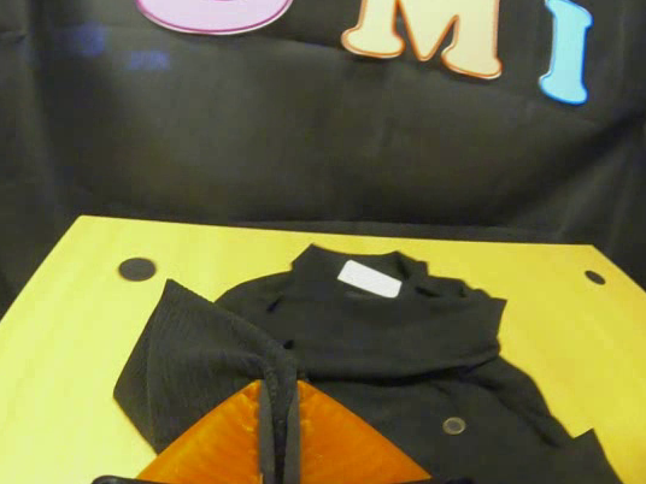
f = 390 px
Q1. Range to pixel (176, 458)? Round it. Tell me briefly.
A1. The distance between the lens and pixel (176, 458) is 3in.

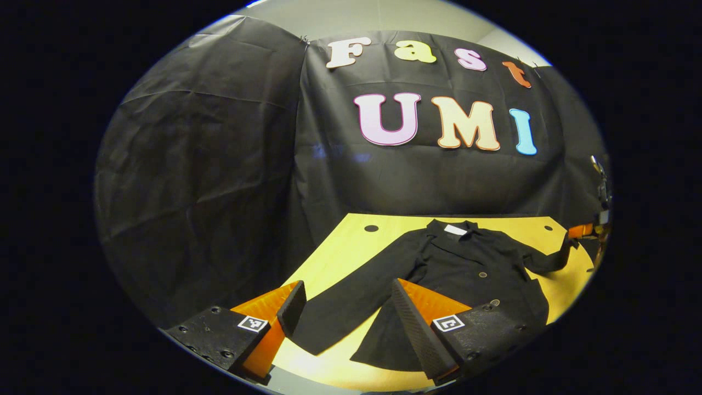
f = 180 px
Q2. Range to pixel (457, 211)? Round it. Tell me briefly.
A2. The distance between the lens and pixel (457, 211) is 28in.

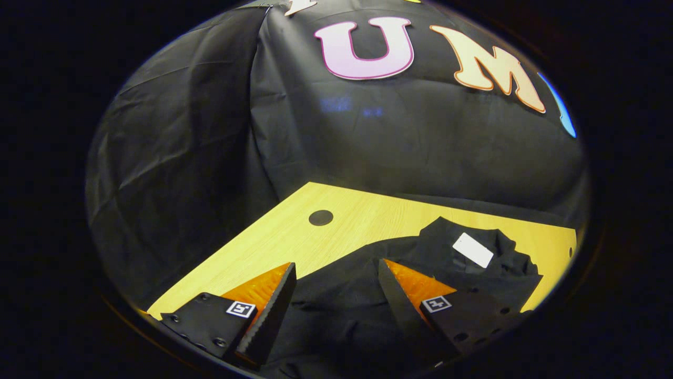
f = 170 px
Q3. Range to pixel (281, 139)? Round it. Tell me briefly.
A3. The distance between the lens and pixel (281, 139) is 22in.

